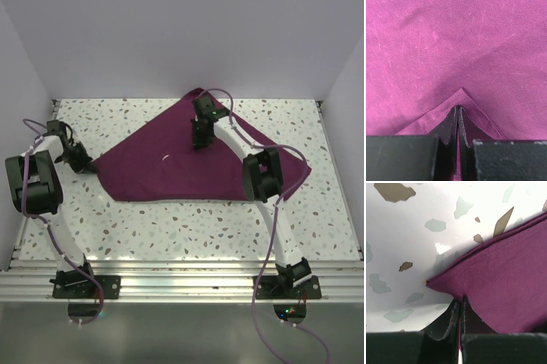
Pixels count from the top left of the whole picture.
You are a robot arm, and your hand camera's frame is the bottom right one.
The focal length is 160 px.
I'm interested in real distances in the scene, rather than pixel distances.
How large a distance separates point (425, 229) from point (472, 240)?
0.037 meters

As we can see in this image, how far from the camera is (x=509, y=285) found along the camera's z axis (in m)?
0.165

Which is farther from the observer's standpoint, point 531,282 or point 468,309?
point 531,282

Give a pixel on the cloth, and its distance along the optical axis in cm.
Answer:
[520,267], 15.4 cm

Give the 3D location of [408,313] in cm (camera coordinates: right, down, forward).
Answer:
(-4.1, 3.5, 13.9)

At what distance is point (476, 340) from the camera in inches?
1.26

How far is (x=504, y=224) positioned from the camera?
12.2 cm

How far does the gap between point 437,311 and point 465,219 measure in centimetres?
8.9

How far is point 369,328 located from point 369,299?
0.032 meters

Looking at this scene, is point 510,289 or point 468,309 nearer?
point 468,309

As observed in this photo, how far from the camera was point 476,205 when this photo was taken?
10.5 cm

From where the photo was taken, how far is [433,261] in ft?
0.388

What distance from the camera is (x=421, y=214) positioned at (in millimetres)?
96

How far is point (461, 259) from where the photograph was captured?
0.125 m

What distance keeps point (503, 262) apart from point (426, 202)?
0.275 feet

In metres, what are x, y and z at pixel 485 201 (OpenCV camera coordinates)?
(0.020, -0.050, 0.106)

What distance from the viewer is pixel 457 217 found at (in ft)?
0.346
